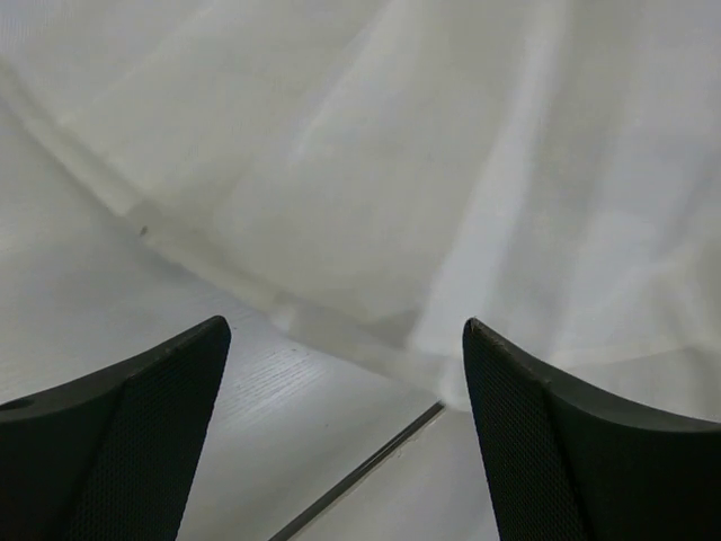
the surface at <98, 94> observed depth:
27 cm.
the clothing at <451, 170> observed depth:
46 cm.
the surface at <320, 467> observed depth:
37 cm.
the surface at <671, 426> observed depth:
6 cm.
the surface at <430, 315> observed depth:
44 cm.
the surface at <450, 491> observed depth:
47 cm.
